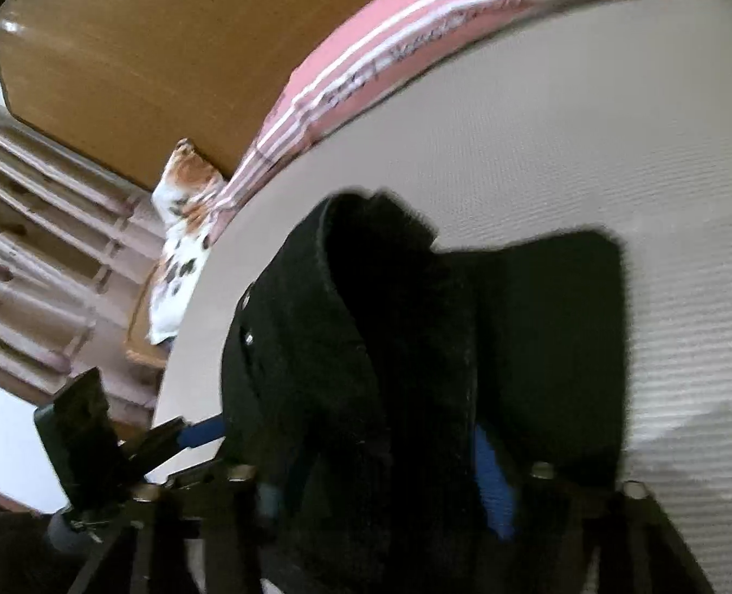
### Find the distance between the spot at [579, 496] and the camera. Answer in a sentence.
The spot at [579, 496] sits 6.1cm from the camera.

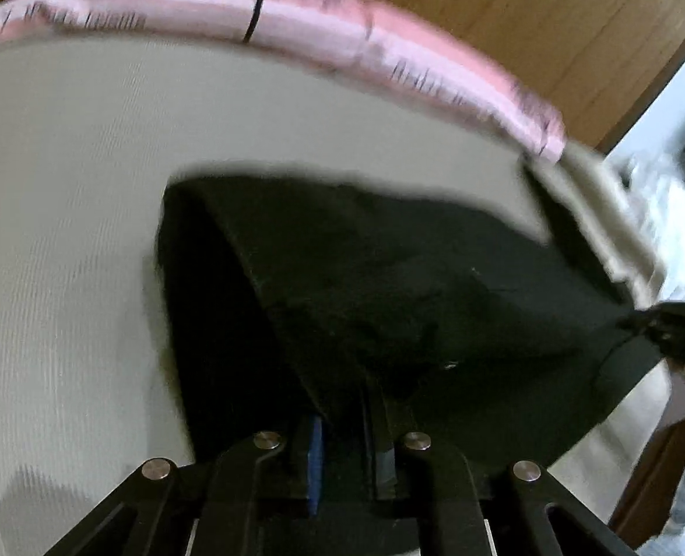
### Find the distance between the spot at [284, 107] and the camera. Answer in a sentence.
The spot at [284, 107] sits 32.5cm from the camera.

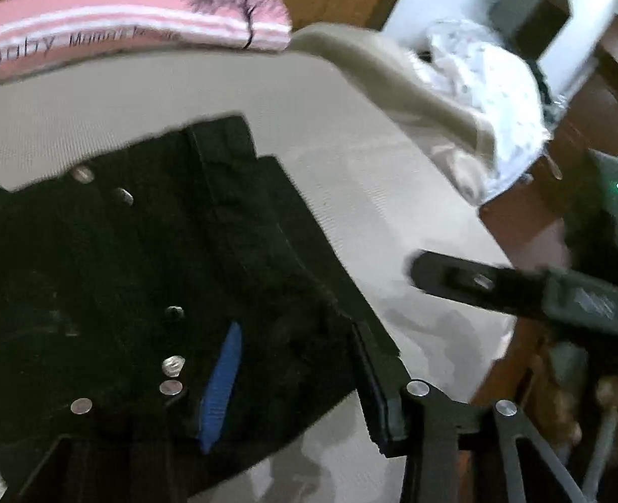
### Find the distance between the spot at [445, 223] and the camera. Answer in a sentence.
The spot at [445, 223] sits 37.5cm from the camera.

